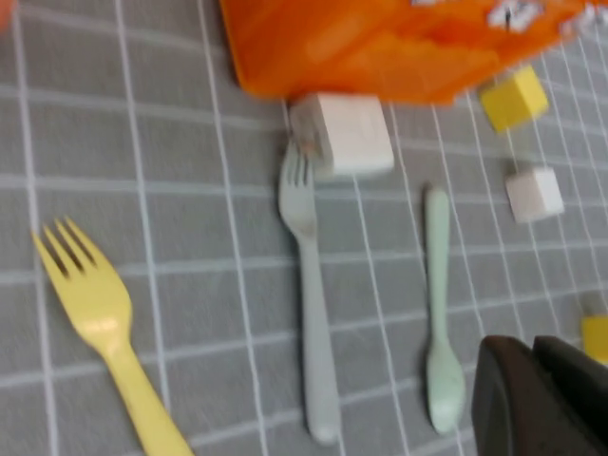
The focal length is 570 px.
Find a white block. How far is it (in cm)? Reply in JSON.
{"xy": [535, 197], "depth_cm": 48.8}
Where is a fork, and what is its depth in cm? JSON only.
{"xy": [89, 287], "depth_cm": 25.7}
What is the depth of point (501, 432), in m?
0.09
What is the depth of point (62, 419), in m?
0.25
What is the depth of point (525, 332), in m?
0.46
